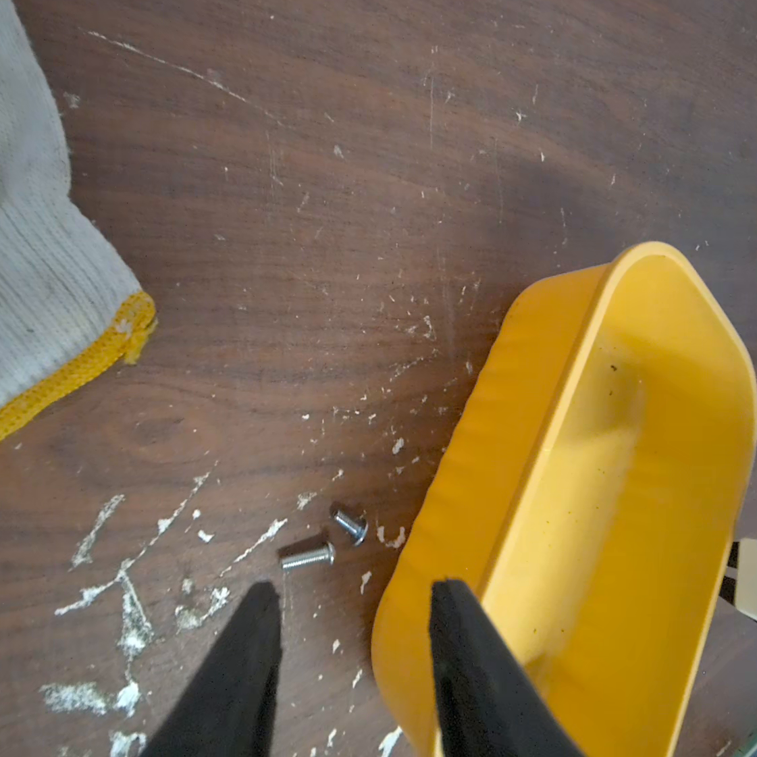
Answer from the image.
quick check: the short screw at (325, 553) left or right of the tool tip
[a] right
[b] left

[b]

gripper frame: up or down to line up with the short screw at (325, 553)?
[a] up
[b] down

[b]

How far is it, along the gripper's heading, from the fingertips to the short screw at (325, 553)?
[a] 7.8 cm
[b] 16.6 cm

[a]

